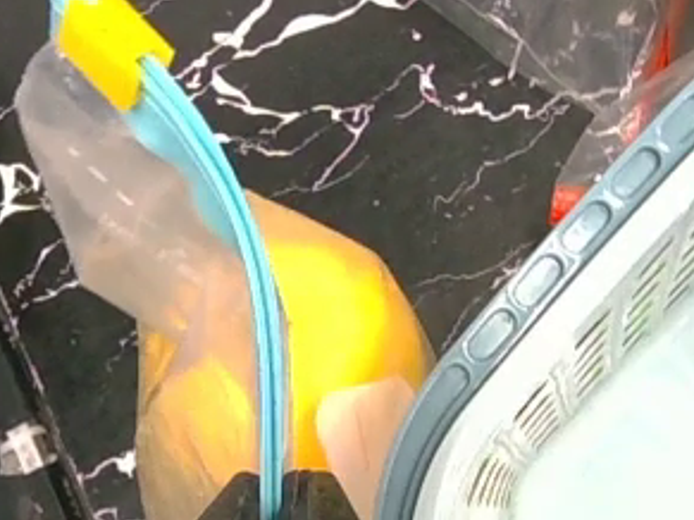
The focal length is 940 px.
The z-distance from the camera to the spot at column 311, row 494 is twelve centimetres.
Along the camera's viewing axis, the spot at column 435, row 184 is thirty-eight centimetres out.
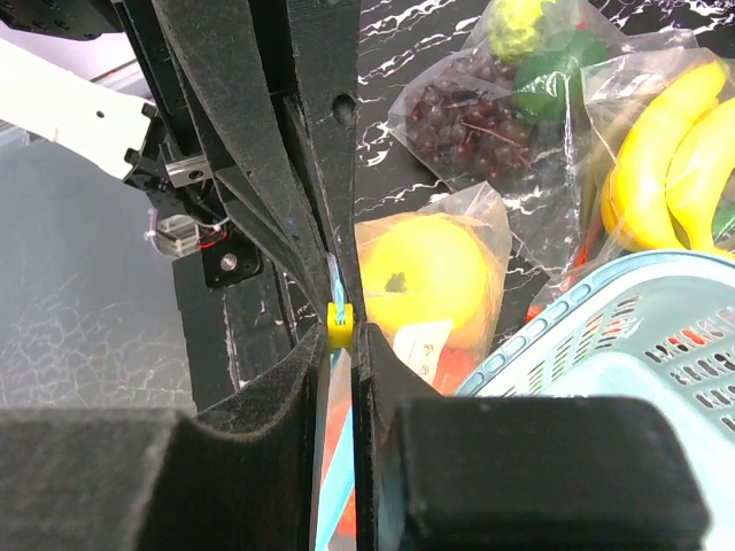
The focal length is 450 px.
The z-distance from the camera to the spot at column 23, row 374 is fifty-six centimetres.
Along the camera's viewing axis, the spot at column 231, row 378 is forty-seven centimetres out.
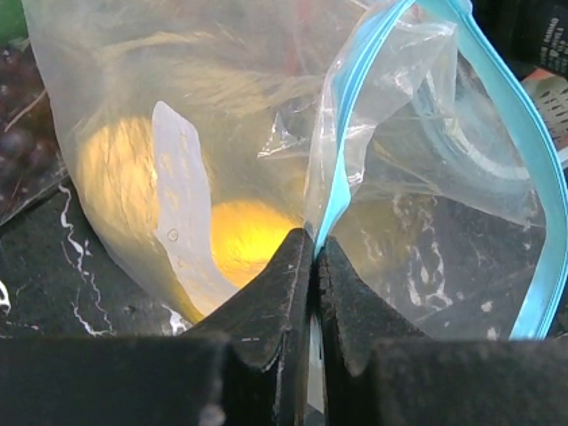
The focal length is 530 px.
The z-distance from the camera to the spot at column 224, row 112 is twenty-two centimetres.
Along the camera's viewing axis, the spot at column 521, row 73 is thirty-two centimetres out.
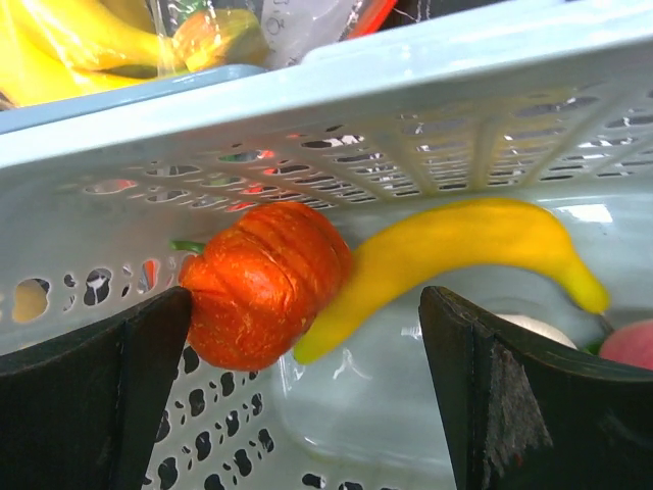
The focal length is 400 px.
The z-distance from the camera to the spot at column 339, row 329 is twenty-one centimetres.
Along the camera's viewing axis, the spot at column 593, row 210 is nineteen centimetres out.
